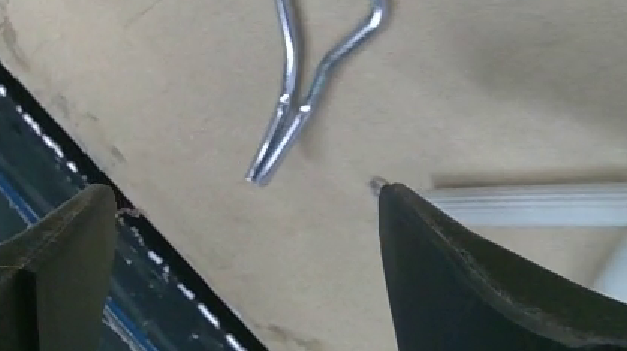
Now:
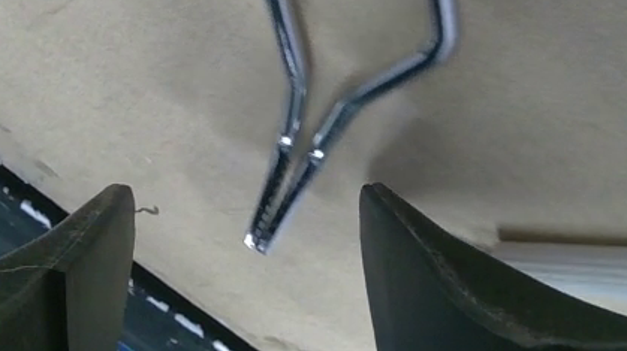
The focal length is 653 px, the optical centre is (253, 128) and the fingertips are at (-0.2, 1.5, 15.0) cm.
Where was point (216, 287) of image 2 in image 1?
[233, 269]
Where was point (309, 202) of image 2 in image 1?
[301, 166]
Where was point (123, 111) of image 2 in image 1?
[179, 93]
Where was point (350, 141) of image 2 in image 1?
[328, 103]
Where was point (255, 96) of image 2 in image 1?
[267, 71]
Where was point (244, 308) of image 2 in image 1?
[253, 292]
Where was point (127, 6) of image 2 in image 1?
[191, 5]
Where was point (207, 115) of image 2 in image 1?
[235, 92]
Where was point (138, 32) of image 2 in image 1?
[196, 24]
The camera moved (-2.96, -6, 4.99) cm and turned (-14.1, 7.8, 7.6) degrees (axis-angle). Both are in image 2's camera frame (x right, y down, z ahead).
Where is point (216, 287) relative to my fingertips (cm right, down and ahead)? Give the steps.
Same point in image 1: (233, 269)
Lens distortion: small
Without the rotation = (233, 269) rotated by (14.1, -7.8, -7.6) degrees = (153, 114)
Disparity in y = 114 - 287 = -173 px
Pixels from centre = 114 - 128 = -14 px
Depth = (focal length * move down - pixels from centre * move ahead) / disparity = (653 * (-6) - (-14) * 4.99) / (-173) = (-3918 - (-69.86)) / (-173) = -3848.14 / (-173) = 22.2 cm
Right of the camera = (x - centre x) * depth / focal length = (216 - 253) * 22.2 / 653 = -1.3 cm
Down from the camera = (y - centre y) * depth / focal length = (287 - 128) * 22.2 / 653 = 5.4 cm
Offset = (right, down, depth) - fingertips = (-1.3, 5.4, 22.2) - (-0.2, 1.5, 15.0) = (-1.1, 3.9, 7.2) cm
Between the fingers? no
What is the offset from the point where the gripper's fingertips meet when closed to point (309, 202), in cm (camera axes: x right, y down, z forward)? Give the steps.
Same point in image 1: (301, 166)
Lens distortion: small
Without the rotation = (301, 166) rotated by (14.1, -7.8, -7.6) degrees = (206, 3)
Disparity in y = 3 - 202 = -199 px
Pixels from centre = 3 - 128 = -125 px
Depth = (focal length * move down - pixels from centre * move ahead) / disparity = (653 * (-6) - (-125) * 4.99) / (-199) = (-3918 - (-623.75)) / (-199) = -3294.25 / (-199) = 16.6 cm
Right of the camera = (x - centre x) * depth / focal length = (309 - 253) * 16.6 / 653 = 1.4 cm
Down from the camera = (y - centre y) * depth / focal length = (202 - 128) * 16.6 / 653 = 1.9 cm
Offset = (right, down, depth) - fingertips = (1.4, 1.9, 16.6) - (-0.2, 1.5, 15.0) = (1.6, 0.4, 1.6) cm
Between the fingers? maybe
